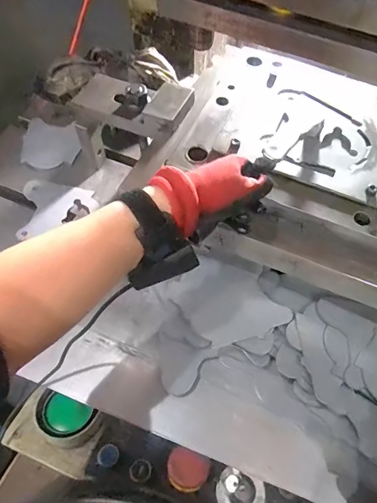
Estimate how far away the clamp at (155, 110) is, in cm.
62.9
